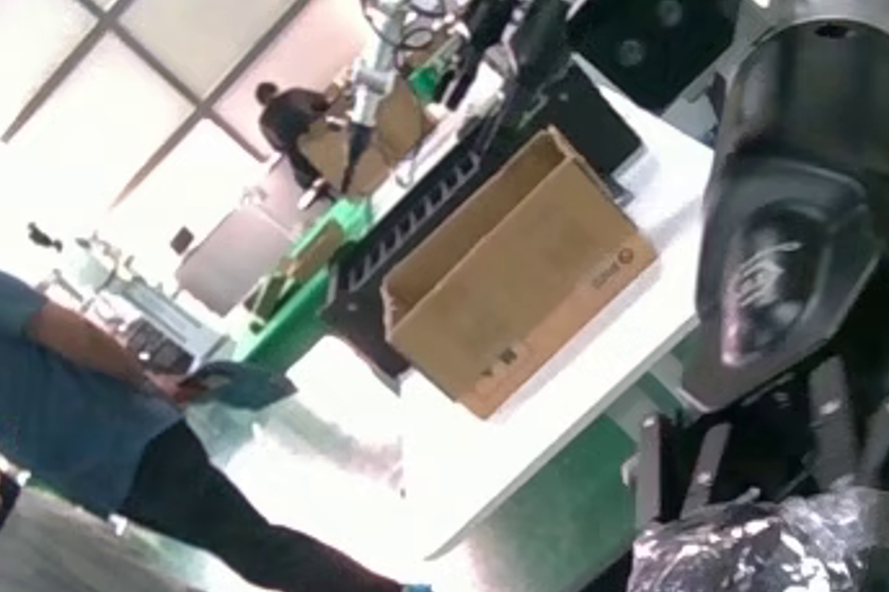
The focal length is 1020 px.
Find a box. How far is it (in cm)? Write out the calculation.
Position in the image: (538, 249)
Edge pixels: (417, 365), (603, 189)
Size in pixels = √((603 - 417)² + (365 - 189)²) = 256 px
Physical size ≈ 29.5 cm
Distance = focal length × physical size / size in pixels = 1020 × 29.5 / 256 = 117.5 cm
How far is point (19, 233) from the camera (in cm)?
593.2
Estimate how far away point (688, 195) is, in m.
1.277
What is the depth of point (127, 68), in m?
5.874
